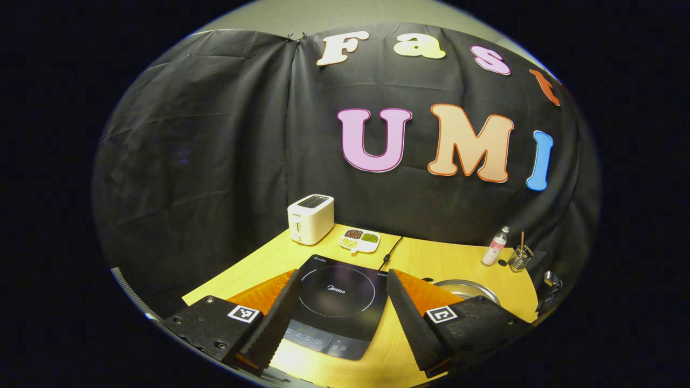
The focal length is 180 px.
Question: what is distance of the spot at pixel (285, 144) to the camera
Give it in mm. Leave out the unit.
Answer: 787

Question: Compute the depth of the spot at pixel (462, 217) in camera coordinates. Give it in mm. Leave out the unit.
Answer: 575

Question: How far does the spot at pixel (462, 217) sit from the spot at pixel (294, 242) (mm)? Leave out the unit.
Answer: 681

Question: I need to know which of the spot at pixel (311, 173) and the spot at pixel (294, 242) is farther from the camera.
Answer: spot at pixel (311, 173)

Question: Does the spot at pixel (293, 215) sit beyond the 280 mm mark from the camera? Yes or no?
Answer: yes

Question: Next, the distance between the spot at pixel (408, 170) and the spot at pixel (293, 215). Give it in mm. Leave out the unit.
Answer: 461

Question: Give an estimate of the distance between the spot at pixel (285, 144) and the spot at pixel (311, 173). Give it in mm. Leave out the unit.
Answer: 223

